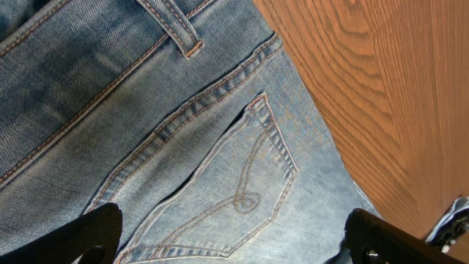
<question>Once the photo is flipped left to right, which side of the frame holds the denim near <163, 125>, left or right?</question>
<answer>Right.</answer>
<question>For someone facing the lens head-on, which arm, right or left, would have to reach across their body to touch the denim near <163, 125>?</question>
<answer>Left.</answer>
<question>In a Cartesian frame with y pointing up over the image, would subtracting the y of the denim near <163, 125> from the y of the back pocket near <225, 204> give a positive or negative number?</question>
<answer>Negative.</answer>
